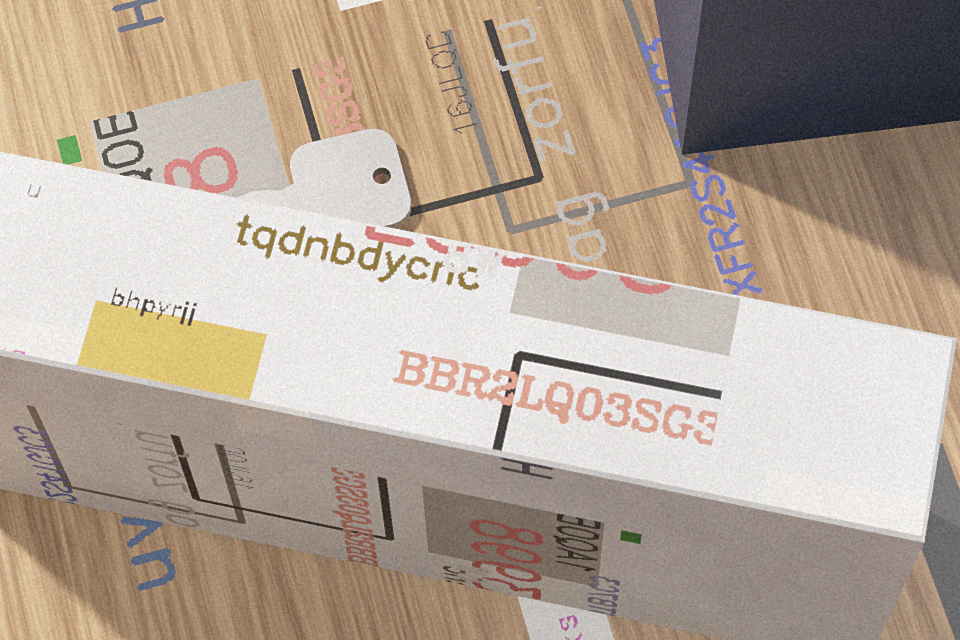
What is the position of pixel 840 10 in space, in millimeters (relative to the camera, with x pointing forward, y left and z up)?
(517, -71, 61)

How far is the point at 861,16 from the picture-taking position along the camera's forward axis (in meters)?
0.520

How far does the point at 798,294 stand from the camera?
55.4cm

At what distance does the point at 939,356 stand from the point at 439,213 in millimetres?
140

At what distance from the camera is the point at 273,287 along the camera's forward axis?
46.6cm

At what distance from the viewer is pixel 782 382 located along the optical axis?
0.458 m

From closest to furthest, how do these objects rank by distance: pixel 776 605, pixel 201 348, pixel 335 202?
pixel 201 348 → pixel 776 605 → pixel 335 202

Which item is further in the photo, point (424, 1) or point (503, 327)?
point (424, 1)

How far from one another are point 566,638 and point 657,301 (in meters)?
0.092

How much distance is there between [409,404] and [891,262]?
0.144 meters

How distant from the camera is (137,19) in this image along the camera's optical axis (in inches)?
22.90

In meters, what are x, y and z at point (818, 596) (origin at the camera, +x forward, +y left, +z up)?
(0.486, -0.063, -0.052)

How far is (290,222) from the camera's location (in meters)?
0.471

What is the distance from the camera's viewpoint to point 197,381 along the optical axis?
0.459 meters

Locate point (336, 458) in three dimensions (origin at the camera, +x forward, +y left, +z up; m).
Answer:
(0.474, 0.026, -0.025)

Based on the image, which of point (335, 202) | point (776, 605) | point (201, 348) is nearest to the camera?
point (201, 348)

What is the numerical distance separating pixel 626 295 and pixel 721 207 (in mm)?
103

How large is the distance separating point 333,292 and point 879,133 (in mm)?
158

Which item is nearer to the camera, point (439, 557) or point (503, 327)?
point (503, 327)

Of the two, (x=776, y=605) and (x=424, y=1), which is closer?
(x=776, y=605)

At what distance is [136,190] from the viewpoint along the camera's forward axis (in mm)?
474

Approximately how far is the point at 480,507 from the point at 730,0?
11.1 centimetres

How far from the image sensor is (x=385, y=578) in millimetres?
530
